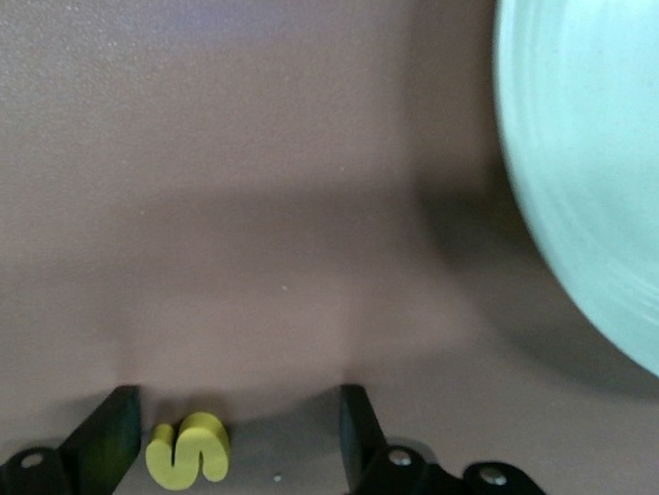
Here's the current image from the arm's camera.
**Question:** You're looking through the wrist camera. How would you move to aim straight at the small yellow letter, in inches?
**Answer:** 0.4 inches to the left, 0.0 inches down.

